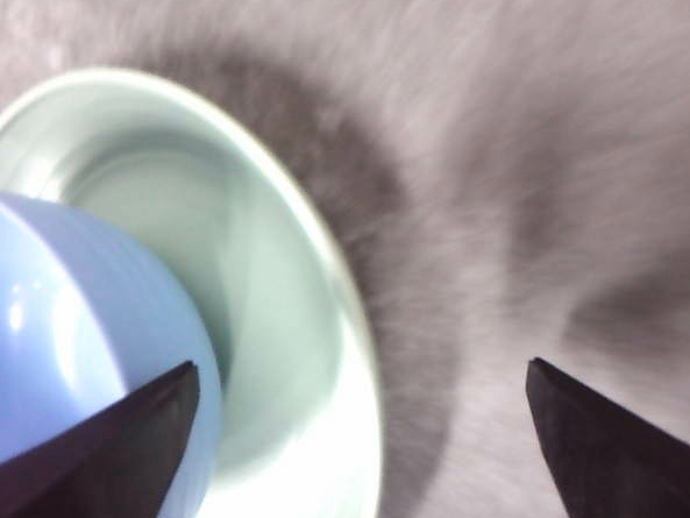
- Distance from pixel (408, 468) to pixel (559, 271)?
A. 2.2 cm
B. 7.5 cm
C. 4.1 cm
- B.
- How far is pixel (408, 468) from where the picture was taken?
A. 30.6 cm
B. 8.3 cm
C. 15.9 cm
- C.
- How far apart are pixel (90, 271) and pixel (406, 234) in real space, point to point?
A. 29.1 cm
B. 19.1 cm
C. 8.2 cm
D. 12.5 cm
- C.
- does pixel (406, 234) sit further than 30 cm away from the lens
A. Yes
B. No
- B.
